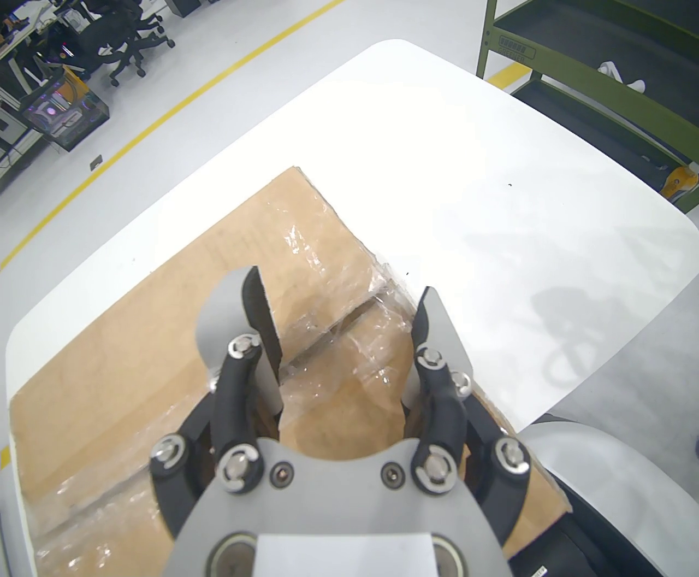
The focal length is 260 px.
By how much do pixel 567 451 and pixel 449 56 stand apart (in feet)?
6.256

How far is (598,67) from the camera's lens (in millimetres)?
569

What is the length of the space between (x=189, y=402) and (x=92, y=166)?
2584 mm

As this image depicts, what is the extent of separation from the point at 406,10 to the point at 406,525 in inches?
101.05

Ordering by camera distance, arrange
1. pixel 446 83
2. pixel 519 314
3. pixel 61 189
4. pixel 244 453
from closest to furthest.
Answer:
pixel 244 453, pixel 519 314, pixel 446 83, pixel 61 189

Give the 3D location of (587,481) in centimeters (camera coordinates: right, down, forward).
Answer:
(41.8, 31.9, 39.4)

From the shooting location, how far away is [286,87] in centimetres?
159.2

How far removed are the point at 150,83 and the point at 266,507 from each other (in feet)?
10.032

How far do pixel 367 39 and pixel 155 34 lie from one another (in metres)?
2.145

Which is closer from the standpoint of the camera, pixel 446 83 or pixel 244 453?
pixel 244 453

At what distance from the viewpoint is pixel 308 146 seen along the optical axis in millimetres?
421

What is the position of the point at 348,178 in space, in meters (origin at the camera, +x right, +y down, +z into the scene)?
(0.013, -0.165, 0.381)

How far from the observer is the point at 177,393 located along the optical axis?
0.154m

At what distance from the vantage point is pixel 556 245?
285 mm

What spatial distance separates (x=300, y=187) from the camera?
180 mm

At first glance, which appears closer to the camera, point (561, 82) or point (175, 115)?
point (561, 82)

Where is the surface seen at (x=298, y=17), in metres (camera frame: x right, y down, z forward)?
(-0.316, -2.094, 1.858)

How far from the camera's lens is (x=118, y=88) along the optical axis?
2135 millimetres

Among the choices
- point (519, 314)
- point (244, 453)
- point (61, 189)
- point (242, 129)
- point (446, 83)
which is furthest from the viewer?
point (61, 189)

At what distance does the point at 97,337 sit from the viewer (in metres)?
0.181

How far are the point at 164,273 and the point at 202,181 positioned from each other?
0.343 meters

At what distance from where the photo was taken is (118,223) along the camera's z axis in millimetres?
1491

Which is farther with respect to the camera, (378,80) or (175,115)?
(175,115)
